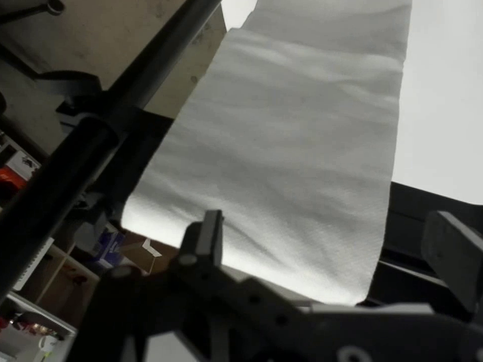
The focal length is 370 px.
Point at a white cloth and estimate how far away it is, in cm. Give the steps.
Position in the image: (292, 141)
Edge pixels: (196, 87), (393, 161)
Apparent span = √((393 − 196)² + (161 − 87)²) = 210 px
Actual span ≈ 14.8 cm
Depth = focal length × actual span ÷ apparent span = 370 × 14.8 ÷ 210 = 26.1 cm
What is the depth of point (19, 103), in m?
2.049
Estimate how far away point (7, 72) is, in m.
1.878
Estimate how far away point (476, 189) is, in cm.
69.9
